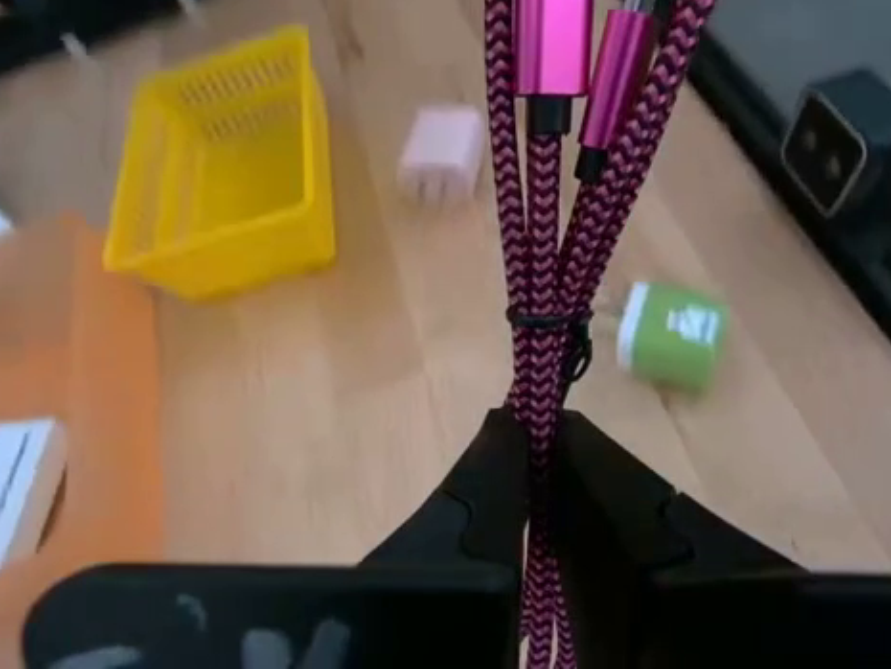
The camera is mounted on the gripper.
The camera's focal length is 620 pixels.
Would the centre of the photo get closer to the small yellow basket at column 259, row 234 if the small yellow basket at column 259, row 234 were nudged slightly rightward?
(A) yes
(B) no
=> A
If the small yellow basket at column 259, row 234 were nudged away from the picture's centre line, which way would it travel, left or right?
(A) right
(B) left
=> B
